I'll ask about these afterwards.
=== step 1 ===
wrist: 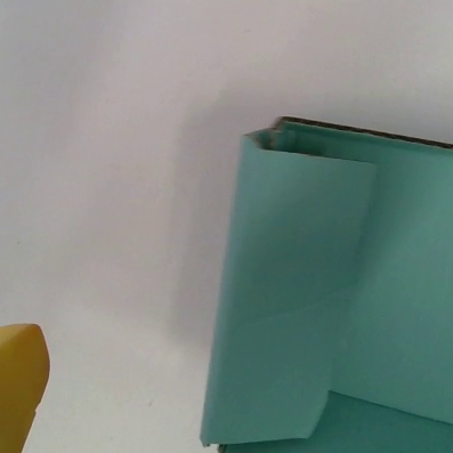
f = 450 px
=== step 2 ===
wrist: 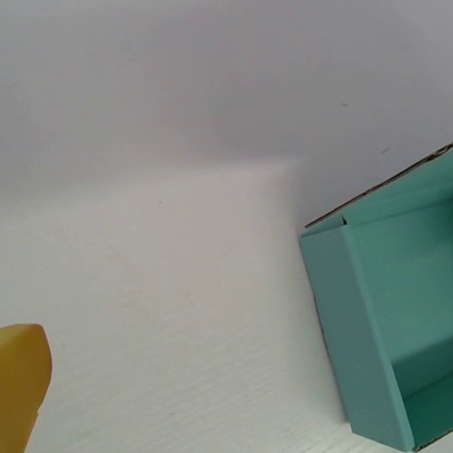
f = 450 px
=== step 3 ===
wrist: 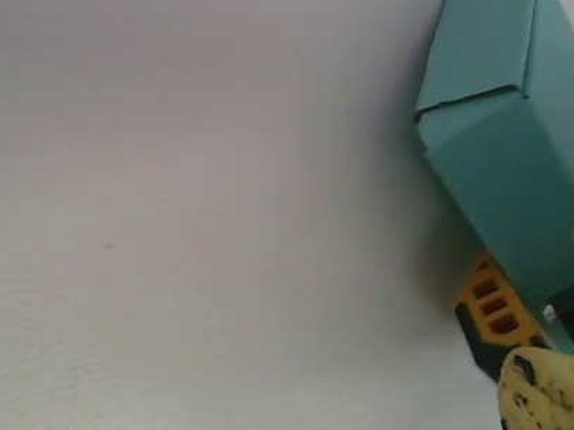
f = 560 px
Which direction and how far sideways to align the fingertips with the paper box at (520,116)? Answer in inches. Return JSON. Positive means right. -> {"right_in": 4.2}
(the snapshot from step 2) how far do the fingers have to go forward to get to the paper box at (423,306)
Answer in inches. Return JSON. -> {"estimate_in": 5.5}
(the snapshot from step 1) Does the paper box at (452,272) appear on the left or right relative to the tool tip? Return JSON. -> {"estimate": "right"}
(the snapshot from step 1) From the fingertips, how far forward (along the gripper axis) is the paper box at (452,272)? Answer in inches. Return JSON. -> {"estimate_in": 2.3}
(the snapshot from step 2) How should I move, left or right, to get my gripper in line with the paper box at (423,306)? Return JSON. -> {"estimate": "right"}
